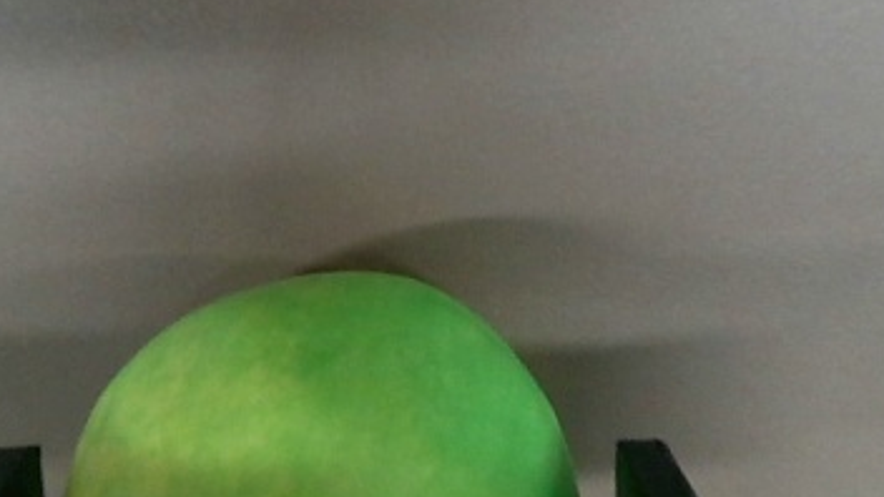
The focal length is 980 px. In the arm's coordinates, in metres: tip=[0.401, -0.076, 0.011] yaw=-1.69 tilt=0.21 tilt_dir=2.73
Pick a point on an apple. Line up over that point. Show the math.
Apple: pixel (320, 495)
Where the gripper would land: (341, 401)
Gap right in the picture ~ 0.004 m
Gap up in the picture ~ 0.027 m, ignoring height (the point only appears below the landing spot because of the viewpoint)
Picture right, in the arm's axes = (cos(yaw), sin(yaw)) = (cos(-1.69), sin(-1.69)) = (-0.119, -0.993)
Picture up, in the arm's axes = (-sin(yaw), cos(yaw)) = (0.993, -0.119)
Move = gap right * picture right + gap up * picture up = 0.004 * (-0.119, -0.993) + 0.027 * (0.993, -0.119) = (0.026, -0.007) m
New position = tip + move = (0.401, -0.076) + (0.026, -0.007) = (0.427, -0.083) m
Length of the move = sqrt(0.026**2 + (-0.007)**2) = 0.027 m
Lined up already (within 0.02 m)? 0.027 >= 0.02, so no
